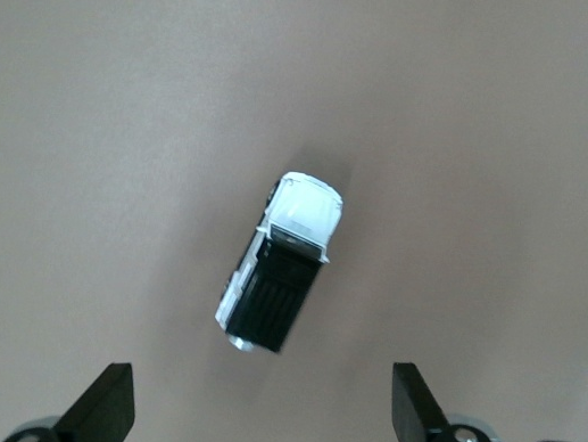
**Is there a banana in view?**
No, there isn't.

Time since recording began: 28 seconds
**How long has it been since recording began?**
28 seconds

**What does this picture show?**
A white and black toy vehicle sits on a plain greyish-beige surface, with two dark gripper fingers at the bottom edge.

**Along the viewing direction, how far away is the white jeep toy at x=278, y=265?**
29.9 cm.

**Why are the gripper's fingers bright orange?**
They aren't orange; the gripper's fingers are black.

